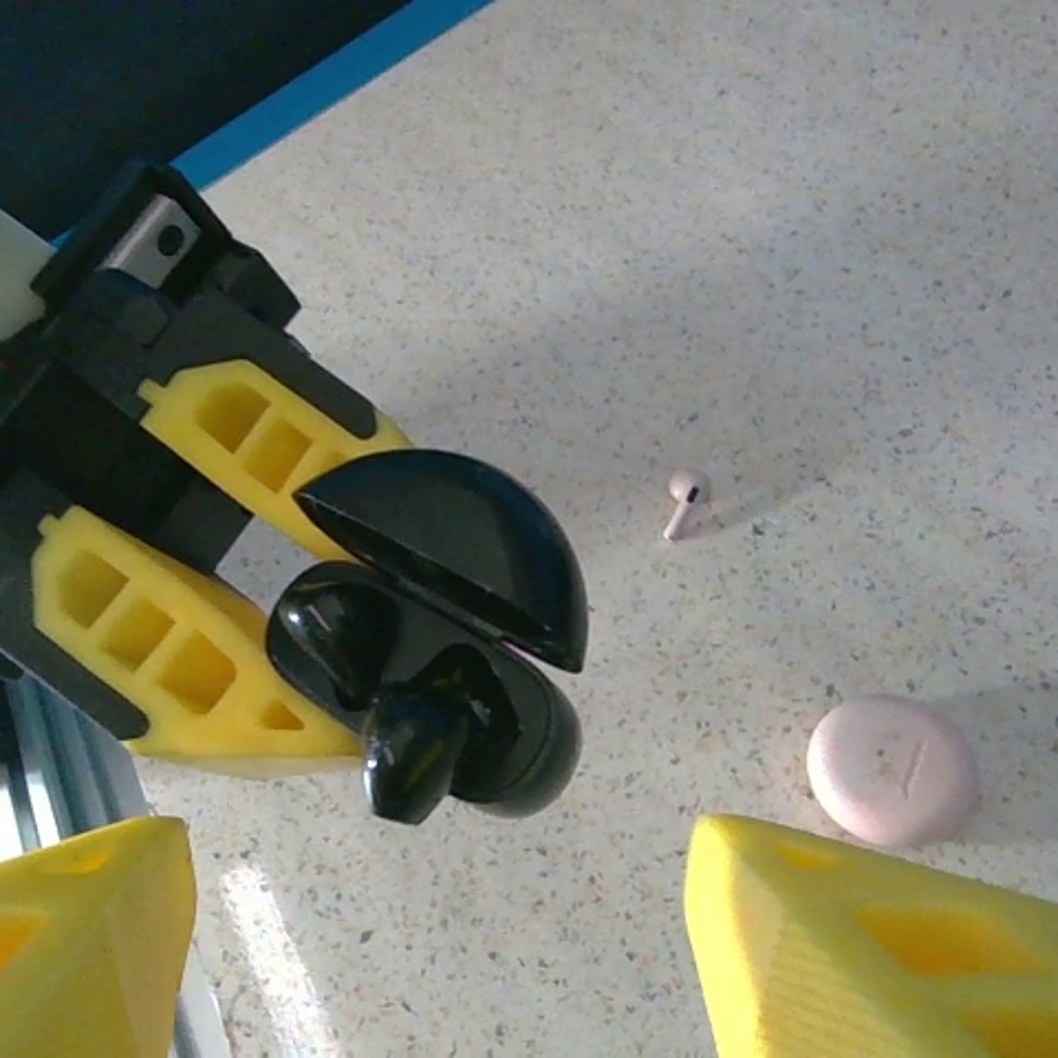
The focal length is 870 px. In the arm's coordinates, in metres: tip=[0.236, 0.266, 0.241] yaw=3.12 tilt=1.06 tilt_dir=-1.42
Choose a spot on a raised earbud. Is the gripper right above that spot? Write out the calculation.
Raised earbud: pixel (417, 761)
Spot straight below the gripper: (644, 1018)
Gap right in the picture ~ -0.003 m
Gap up in the picture ~ 0.012 m
Picture right, in the arm's axes = (cos(yaw), sin(yaw)) = (cos(3.12), sin(3.12)) = (-1.000, 0.022)
Picture up, in the arm's axes = (-sin(yaw), cos(yaw)) = (-0.022, -1.000)
Move = gap right * picture right + gap up * picture up = -0.003 * (-1.000, 0.022) + 0.012 * (-0.022, -1.000) = (0.003, -0.012) m
Goal = tip + move = (0.236, 0.266) + (0.003, -0.012) = (0.239, 0.254) m
Length of the move = sqrt(0.003**2 + (-0.012)**2) = 0.012 m
Lined up (within 0.02 m)? 0.012 < 0.02, so yes
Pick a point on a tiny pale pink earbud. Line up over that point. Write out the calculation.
Tiny pale pink earbud: pixel (682, 503)
Spot straight below the gripper: (644, 1018)
Gap right in the picture ~ 0.042 m
Gap up in the picture ~ 0.186 m
Picture right, in the arm's axes = (cos(yaw), sin(yaw)) = (cos(3.12), sin(3.12)) = (-1.000, 0.022)
Picture up, in the arm's axes = (-sin(yaw), cos(yaw)) = (-0.022, -1.000)
Move = gap right * picture right + gap up * picture up = 0.042 * (-1.000, 0.022) + 0.186 * (-0.022, -1.000) = (-0.046, -0.185) m
Goal = tip + move = (0.236, 0.266) + (-0.046, -0.185) = (0.190, 0.081) m
Length of the move = sqrt((-0.046)**2 + (-0.185)**2) = 0.191 m
Already lined up (within 0.02 m)? 0.191 >= 0.02, so no
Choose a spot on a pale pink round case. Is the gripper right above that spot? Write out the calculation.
Pale pink round case: pixel (891, 768)
Spot straight below the gripper: (644, 1018)
Gap right in the picture ~ 0.089 m
Gap up in the picture ~ 0.067 m
Picture right, in the arm's axes = (cos(yaw), sin(yaw)) = (cos(3.12), sin(3.12)) = (-1.000, 0.022)
Picture up, in the arm's axes = (-sin(yaw), cos(yaw)) = (-0.022, -1.000)
Move = gap right * picture right + gap up * picture up = 0.089 * (-1.000, 0.022) + 0.067 * (-0.022, -1.000) = (-0.090, -0.065) m
Goal = tip + move = (0.236, 0.266) + (-0.090, -0.065) = (0.146, 0.201) m
Length of the move = sqrt((-0.090)**2 + (-0.065)**2) = 0.111 m
Lined up (within 0.02 m)? 0.111 >= 0.02, so no
